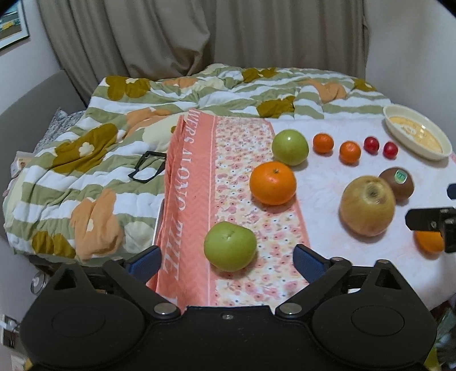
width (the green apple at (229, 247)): 5.1 centimetres
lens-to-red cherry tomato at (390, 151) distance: 29.1 centimetres
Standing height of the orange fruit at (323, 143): 2.8 centimetres
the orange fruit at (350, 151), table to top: 3.0 centimetres
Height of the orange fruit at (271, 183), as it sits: 4.3 centimetres
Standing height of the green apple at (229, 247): 4.5 centimetres
